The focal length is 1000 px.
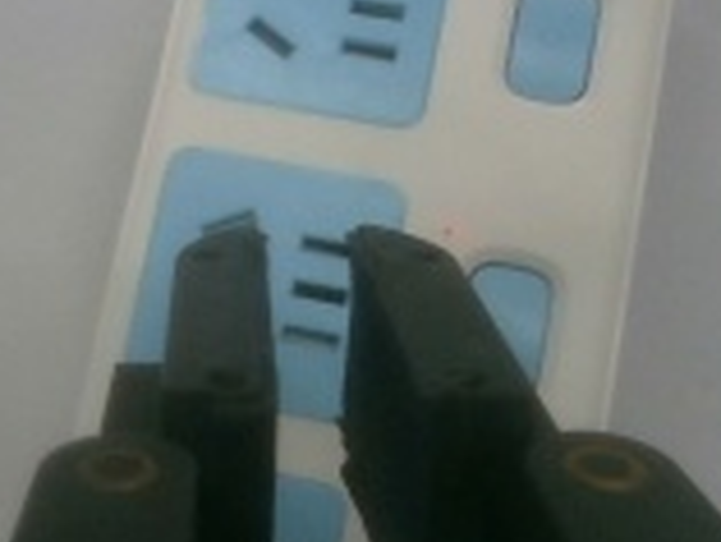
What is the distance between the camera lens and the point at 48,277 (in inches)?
6.57

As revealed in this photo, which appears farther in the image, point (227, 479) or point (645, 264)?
point (645, 264)

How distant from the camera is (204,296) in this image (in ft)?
0.296

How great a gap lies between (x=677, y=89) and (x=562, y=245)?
5.0 cm

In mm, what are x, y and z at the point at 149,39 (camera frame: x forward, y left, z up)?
(174, 38, 41)

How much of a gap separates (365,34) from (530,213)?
3.5 cm

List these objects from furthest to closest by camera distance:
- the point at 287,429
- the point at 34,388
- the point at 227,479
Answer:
the point at 34,388 > the point at 287,429 > the point at 227,479

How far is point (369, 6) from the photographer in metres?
0.146

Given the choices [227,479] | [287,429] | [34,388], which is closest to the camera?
[227,479]

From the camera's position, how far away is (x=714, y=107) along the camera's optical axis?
174mm

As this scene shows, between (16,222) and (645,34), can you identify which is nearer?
(645,34)

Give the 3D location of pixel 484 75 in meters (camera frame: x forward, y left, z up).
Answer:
(0.145, -0.017, 0.028)

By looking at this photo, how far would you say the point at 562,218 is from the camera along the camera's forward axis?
142mm

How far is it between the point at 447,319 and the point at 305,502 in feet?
0.186

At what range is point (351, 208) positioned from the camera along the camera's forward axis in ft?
0.462

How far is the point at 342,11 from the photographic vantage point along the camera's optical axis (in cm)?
14.5

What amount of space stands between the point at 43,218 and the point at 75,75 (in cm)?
2.6

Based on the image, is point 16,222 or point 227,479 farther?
point 16,222

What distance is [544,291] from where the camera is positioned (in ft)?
0.459

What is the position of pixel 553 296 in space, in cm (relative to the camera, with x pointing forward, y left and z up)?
(14.0, -2.5, -0.3)

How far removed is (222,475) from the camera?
76 millimetres

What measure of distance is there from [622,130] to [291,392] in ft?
0.192
